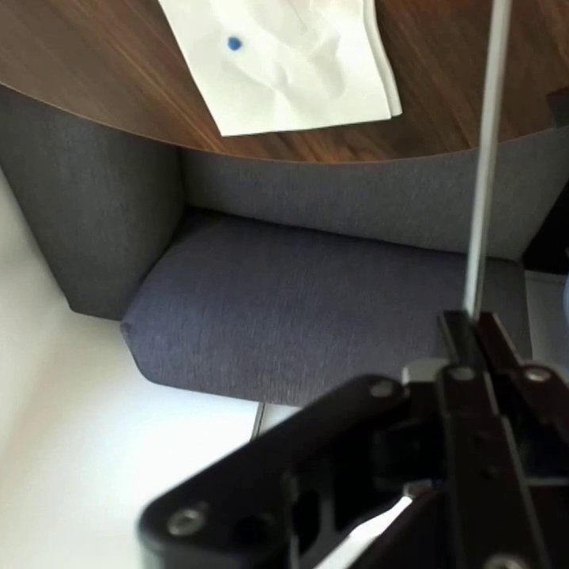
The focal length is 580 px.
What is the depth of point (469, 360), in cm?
13.6
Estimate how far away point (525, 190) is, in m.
1.245
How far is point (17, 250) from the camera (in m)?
1.287
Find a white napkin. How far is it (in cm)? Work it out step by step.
Position in the image: (303, 76)
Edges: (189, 68), (384, 52)
Span in pixels = √((384 - 189)² + (68 - 52)²) = 196 px
Real span ≈ 12.1 cm
Distance from the camera = focal length · real span / span in pixels = 580 · 12.1 / 196 = 35.8 cm
